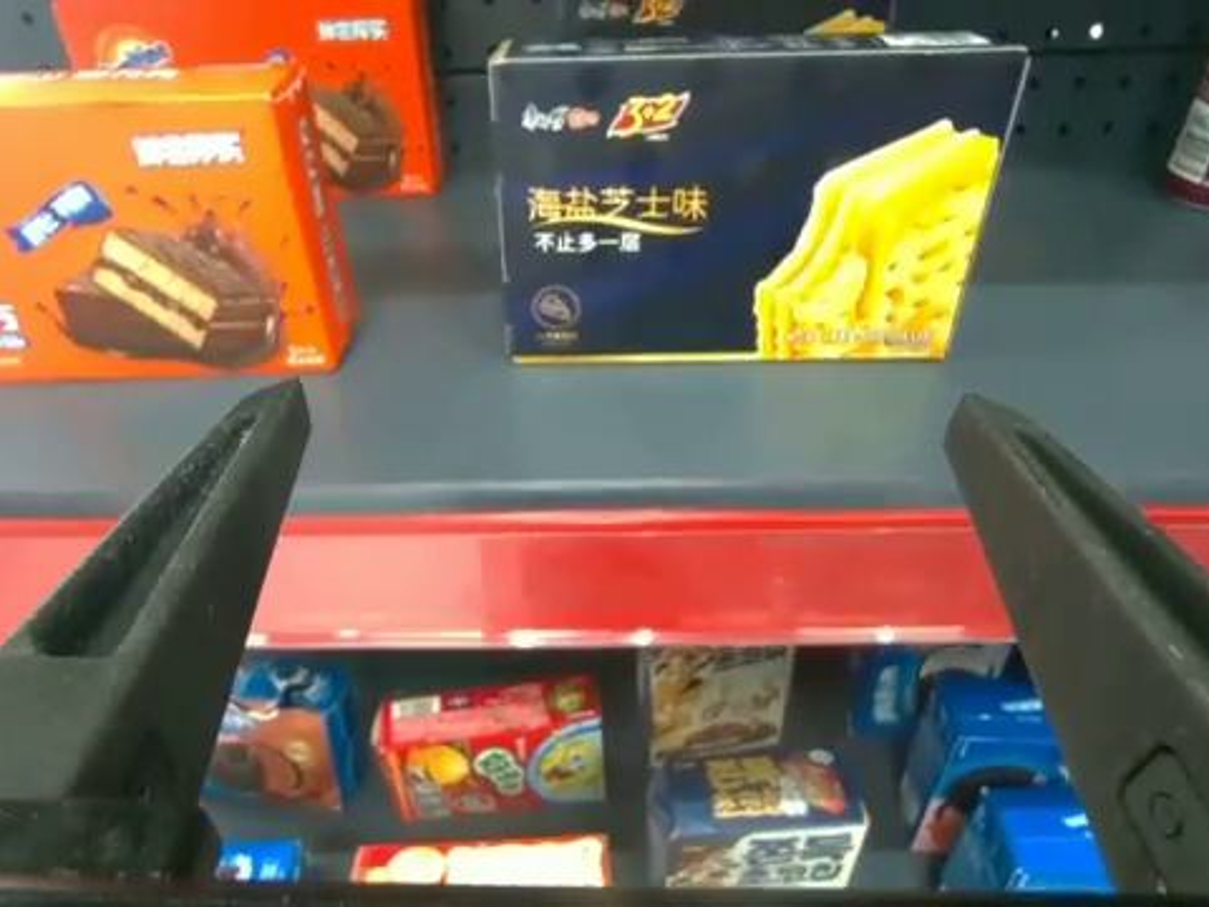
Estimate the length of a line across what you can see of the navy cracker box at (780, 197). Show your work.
Physical size ≈ 15.8 cm
Edge pixels: (500, 199), (989, 196)
Apparent size = sqrt((989 - 500)^2 + (199 - 196)^2) = 489 px
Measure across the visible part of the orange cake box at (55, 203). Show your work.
Physical size ≈ 11.1 cm
Edge pixels: (52, 73), (59, 378)
Apparent size = sqrt((59 - 52)^2 + (378 - 73)^2) = 305 px
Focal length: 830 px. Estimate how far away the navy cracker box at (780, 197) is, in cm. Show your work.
Depth = focal length * physical size / apparent size = 830 * 15.8 / 489 = 26.8 cm
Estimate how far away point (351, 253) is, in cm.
39.6
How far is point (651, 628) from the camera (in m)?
0.254
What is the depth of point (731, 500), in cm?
25.0
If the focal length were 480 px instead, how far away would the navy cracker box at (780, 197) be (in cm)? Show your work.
Depth = focal length * physical size / apparent size = 480 * 15.8 / 489 = 15.5 cm
